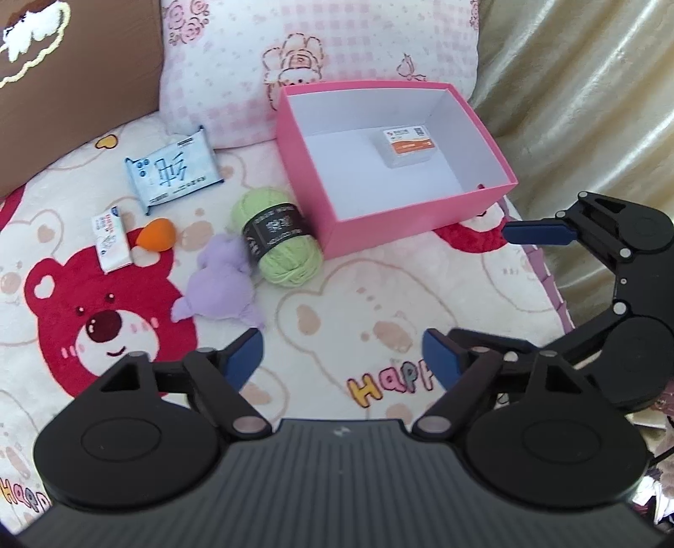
<question>I'd like the distance from the camera to the blue tissue pack seen at <174, 172>. Measure in centimetres. Use a full sentence.</question>
<answer>From the lens, the blue tissue pack seen at <174, 172> is about 36 centimetres away.</answer>
<question>Say how far the bear-print blanket seen at <337, 304> is from the purple plush seen at <223, 283>. Measure in centimetres. Use a full sentence.</question>
<answer>From the bear-print blanket seen at <337, 304> to the purple plush seen at <223, 283> it is 14 centimetres.</answer>
<question>How far off is the blue tissue pack seen at <174, 172> from the small white packet seen at <110, 238> (centimetres)? Use a full sentence.</question>
<answer>The small white packet seen at <110, 238> and the blue tissue pack seen at <174, 172> sit about 12 centimetres from each other.</answer>
<question>which of the small white packet seen at <110, 238> and the point at <330, 67> does the camera see from farther away
Use a full sentence.</question>
<answer>Checking the small white packet seen at <110, 238> against the point at <330, 67>, the farther from the camera turns out to be the point at <330, 67>.</answer>
<question>What's the spatial distance between the pink box seen at <405, 219> and the orange sponge seen at <157, 235> (centimetres)? Use a full sentence.</question>
<answer>Going straight from the pink box seen at <405, 219> to the orange sponge seen at <157, 235> covers 29 centimetres.</answer>
<question>Could you estimate how far the green yarn ball seen at <278, 238> is from the camera (centimetres)? Use a full sentence.</question>
<answer>The distance between the lens and the green yarn ball seen at <278, 238> is 31 centimetres.</answer>
